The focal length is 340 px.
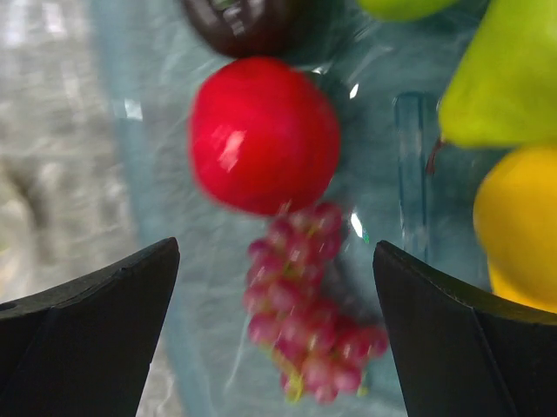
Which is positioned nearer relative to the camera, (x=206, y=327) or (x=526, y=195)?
(x=526, y=195)

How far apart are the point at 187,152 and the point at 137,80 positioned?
0.062 m

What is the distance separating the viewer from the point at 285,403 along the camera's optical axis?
0.892 ft

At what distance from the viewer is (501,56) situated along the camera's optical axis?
120mm

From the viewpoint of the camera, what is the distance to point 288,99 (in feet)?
0.458

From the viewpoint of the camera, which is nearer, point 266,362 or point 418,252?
point 418,252

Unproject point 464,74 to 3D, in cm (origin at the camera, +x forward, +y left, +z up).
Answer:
(13.9, -7.3, 5.4)

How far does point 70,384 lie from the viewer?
7.8cm

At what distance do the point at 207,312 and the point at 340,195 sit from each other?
150 mm

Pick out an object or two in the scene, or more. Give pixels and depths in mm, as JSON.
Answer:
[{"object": "dark brown ball", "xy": [244, 21], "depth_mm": 143}, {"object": "green pear", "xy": [505, 78], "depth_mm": 120}, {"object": "yellow fruit", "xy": [522, 218], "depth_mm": 126}, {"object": "red ball", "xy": [262, 134], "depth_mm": 138}]

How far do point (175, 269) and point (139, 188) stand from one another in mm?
142

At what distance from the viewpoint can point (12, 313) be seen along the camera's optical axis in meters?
0.071

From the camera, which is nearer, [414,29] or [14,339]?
[14,339]

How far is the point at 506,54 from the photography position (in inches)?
4.61

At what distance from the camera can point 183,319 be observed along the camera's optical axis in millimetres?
289

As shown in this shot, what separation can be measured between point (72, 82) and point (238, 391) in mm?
285

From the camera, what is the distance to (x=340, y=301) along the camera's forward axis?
22.7 centimetres

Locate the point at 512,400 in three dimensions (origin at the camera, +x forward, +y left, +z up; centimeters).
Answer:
(6.2, -4.1, -3.6)
